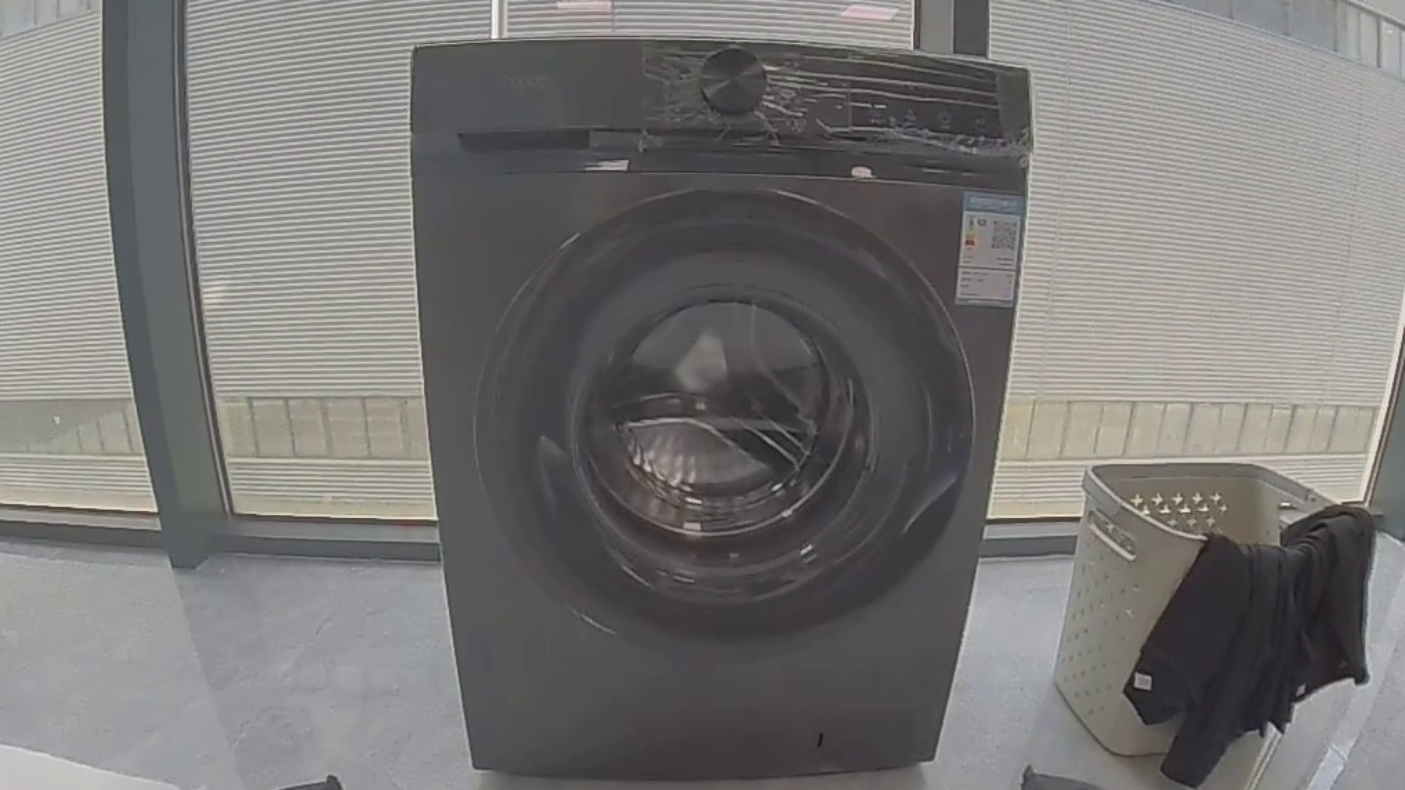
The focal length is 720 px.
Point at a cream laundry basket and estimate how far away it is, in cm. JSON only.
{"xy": [1159, 492], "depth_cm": 97.0}
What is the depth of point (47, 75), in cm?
111.2
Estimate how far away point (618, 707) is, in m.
0.788
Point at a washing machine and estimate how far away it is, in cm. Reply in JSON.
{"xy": [717, 278], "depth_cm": 62.7}
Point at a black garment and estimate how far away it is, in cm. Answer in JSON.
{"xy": [1262, 624], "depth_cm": 69.1}
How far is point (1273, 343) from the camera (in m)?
1.341
